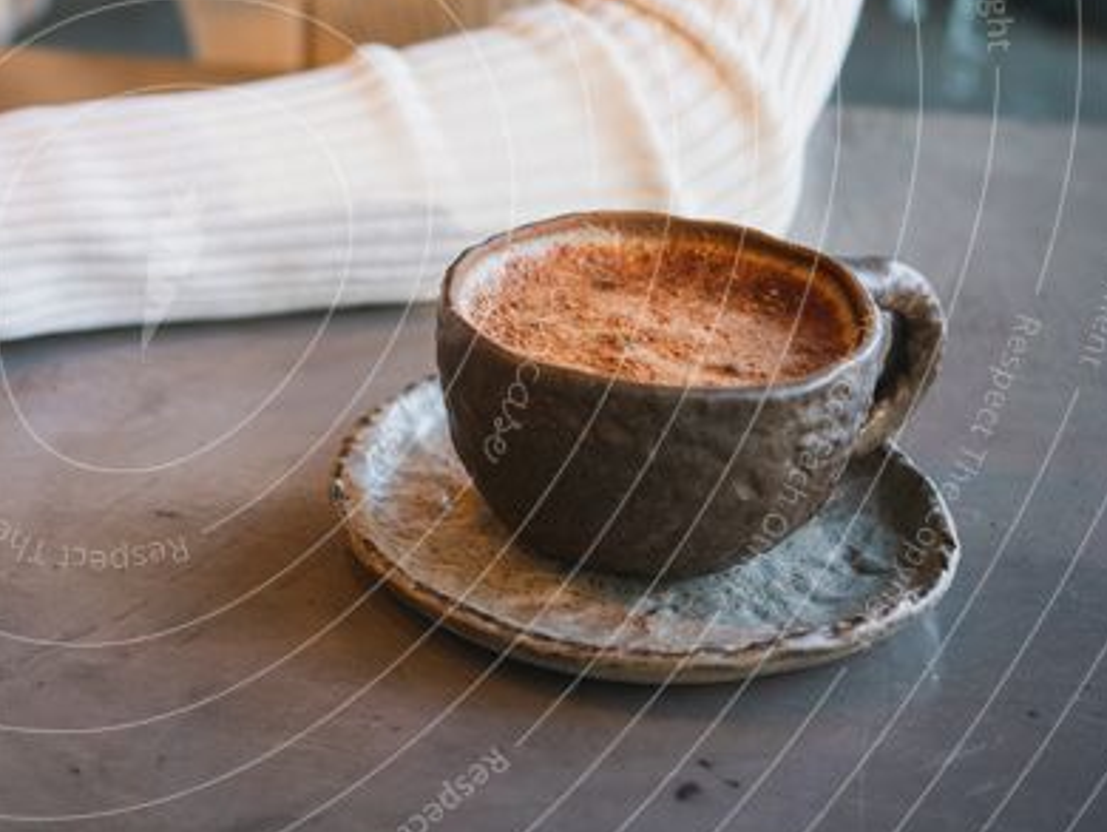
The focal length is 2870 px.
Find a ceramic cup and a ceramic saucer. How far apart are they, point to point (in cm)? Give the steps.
Ceramic cup: at (676, 435), depth ≈ 68.1 cm
Ceramic saucer: at (625, 614), depth ≈ 71.1 cm
Gap in the image plane ≈ 4.6 cm
Depth gap = 71.1 − 68.1 = 3.0 cm
Straight-line distance = √(gap in the image plane² + depth gap²) = √(4.6² + 3.0²) = 5.5 cm
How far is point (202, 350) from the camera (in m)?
0.873
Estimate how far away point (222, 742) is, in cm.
69.9
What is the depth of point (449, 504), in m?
0.754
